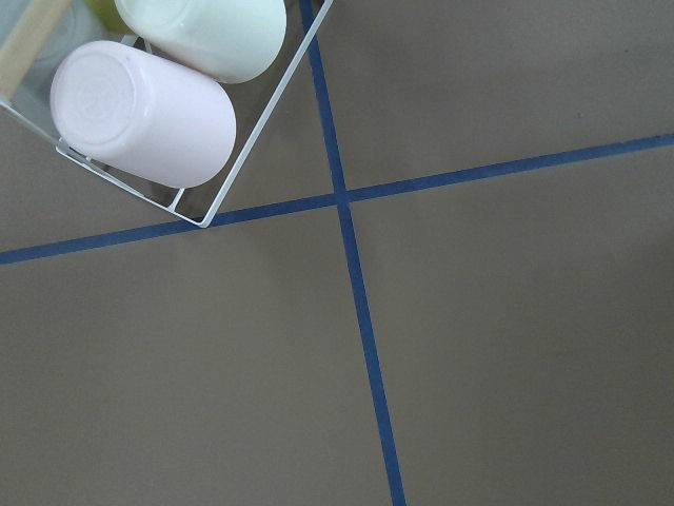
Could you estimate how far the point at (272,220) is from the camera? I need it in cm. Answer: 39.7
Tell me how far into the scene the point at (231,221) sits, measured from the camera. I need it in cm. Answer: 39.7
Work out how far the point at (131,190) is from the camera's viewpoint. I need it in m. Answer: 0.390
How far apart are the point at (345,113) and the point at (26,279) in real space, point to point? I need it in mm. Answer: 291
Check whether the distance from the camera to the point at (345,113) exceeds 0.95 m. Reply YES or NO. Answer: NO
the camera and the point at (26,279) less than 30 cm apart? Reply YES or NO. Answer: NO
